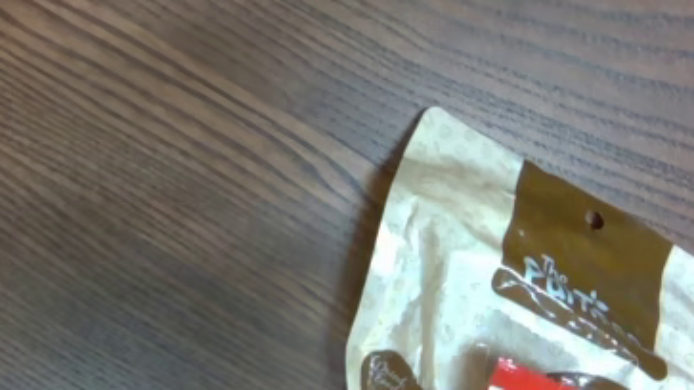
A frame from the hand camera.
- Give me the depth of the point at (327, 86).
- Roughly 24.7 centimeters.
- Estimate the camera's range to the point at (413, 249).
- About 22.4 centimeters from the camera.
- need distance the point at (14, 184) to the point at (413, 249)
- About 15.7 centimeters.
